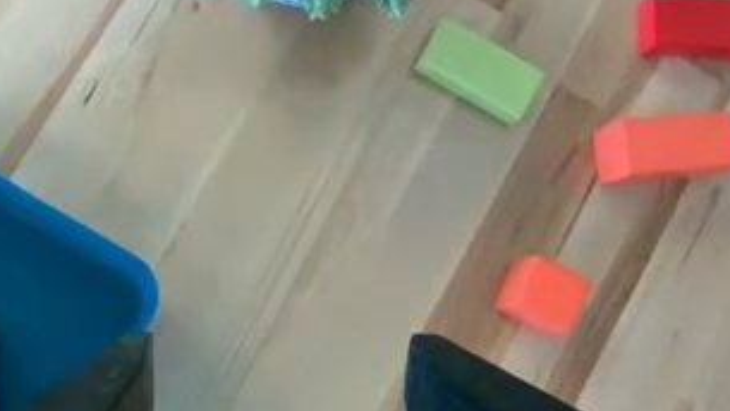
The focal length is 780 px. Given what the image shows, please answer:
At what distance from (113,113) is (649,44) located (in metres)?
0.292

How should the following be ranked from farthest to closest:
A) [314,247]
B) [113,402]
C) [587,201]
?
[587,201]
[314,247]
[113,402]

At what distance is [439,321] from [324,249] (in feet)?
0.231

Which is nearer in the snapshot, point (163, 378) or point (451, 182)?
point (163, 378)

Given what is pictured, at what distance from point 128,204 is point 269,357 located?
107 mm

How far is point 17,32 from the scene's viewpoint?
15.22 inches

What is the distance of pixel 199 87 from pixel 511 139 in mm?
170

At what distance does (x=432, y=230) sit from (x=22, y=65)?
23.2 cm

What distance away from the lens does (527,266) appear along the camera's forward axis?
1.328 feet

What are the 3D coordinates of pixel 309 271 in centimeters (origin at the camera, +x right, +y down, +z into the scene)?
(-2.9, 3.4, 40.3)

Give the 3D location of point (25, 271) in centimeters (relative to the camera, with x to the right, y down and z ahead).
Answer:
(-17.0, 3.3, 36.7)

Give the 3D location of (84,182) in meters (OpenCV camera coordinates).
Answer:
(-0.144, -0.012, 0.383)

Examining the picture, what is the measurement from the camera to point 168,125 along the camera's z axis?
39.8 cm

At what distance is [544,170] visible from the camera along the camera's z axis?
1.447 feet

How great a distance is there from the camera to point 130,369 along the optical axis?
0.088 metres

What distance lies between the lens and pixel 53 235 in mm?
374

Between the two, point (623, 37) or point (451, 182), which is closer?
point (451, 182)

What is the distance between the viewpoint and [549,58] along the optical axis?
0.453 m

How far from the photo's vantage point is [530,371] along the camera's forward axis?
0.421 meters

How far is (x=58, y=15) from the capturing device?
15.47 inches

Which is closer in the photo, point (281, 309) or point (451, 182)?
point (281, 309)

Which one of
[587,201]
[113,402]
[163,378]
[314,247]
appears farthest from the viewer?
[587,201]

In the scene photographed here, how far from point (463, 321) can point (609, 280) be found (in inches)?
3.27
